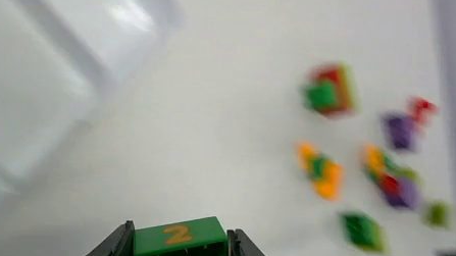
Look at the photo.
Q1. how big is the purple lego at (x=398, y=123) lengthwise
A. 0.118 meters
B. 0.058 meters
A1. B

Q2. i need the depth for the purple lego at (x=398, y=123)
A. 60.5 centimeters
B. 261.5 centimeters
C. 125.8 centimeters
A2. A

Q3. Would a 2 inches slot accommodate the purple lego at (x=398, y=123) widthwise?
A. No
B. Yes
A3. B

